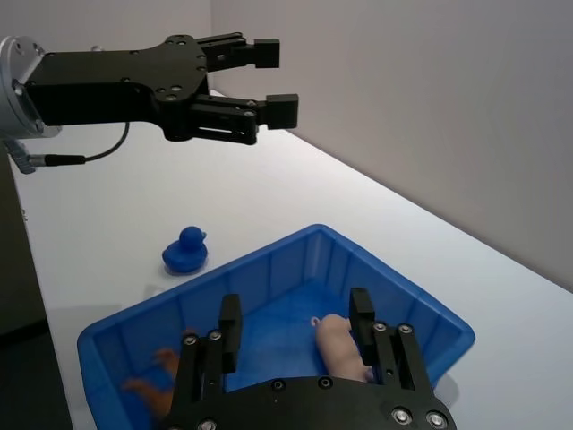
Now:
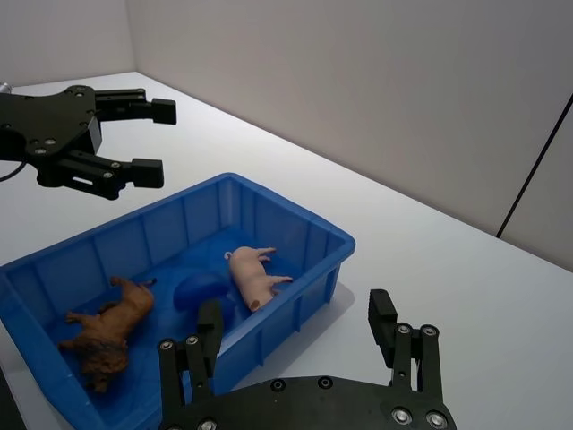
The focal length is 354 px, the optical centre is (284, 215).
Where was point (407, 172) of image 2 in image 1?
[513, 230]
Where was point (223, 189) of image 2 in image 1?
[312, 242]
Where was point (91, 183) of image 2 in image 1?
moved
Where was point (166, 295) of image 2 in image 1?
[246, 360]
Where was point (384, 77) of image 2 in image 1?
[497, 123]
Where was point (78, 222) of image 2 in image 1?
[155, 257]
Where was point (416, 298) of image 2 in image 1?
[537, 403]
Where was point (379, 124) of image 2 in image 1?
[483, 173]
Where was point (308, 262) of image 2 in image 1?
hidden
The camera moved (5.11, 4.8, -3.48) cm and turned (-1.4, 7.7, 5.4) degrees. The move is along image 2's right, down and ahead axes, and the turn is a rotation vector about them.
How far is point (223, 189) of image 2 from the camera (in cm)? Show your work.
In image 1: (312, 242)
Lens distortion: small
Without the rotation = (312, 242) rotated by (1.4, -7.7, -5.4) degrees = (266, 233)
Disparity in y = 233 − 189 = 44 px
Pixels from centre = 233 − 215 = 18 px
Depth = (focal length × move down − pixels from centre × move ahead) ÷ disparity = (354 × 4.8 − 18 × (-3.48)) ÷ 44 = (1699.2 − (-62.64)) ÷ 44 = 1761.84 ÷ 44 = 40.0 cm
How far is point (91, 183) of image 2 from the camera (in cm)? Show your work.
In image 1: it moved, so can't triangulate
Estimated depth ≈ 21.8 cm
